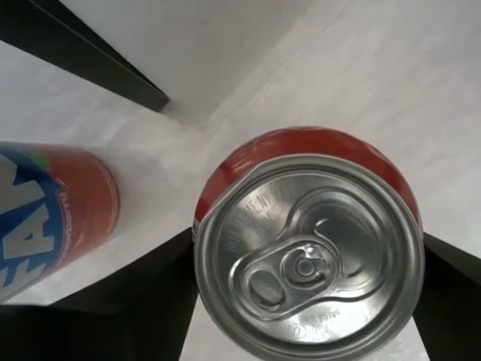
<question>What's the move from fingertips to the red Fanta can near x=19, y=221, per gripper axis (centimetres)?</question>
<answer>9.3 cm left, 0.6 cm up and 0.2 cm forward</answer>
